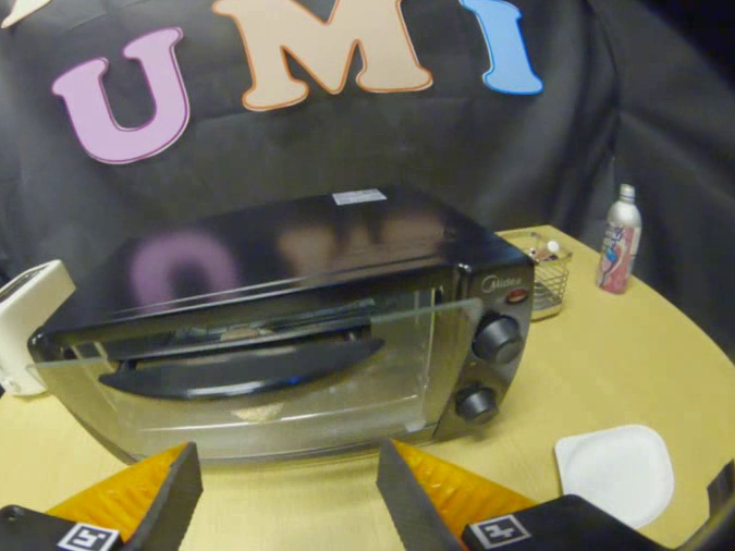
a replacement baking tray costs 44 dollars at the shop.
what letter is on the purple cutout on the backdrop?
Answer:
u
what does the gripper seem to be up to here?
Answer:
it seems to be working with the oven, maybe about to open or close its door.
What's the z-distance of the white appliance at (17, 326) from the camera?
Answer:
0.322 m from the camera.
In three-dimensional space, how far apart are the black toaster oven at (283, 255) and point (528, 389)?
Answer:
I'd say 0.312 m.
Not the pixel distance, the real one: how far is point (243, 106) from the white appliance at (17, 326)?
Answer:
About 0.567 m.
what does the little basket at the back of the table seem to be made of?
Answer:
metal wire
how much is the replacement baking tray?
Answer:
it costs 44 dollars.
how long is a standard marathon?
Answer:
a marathon is about 42.2 kilometers long.
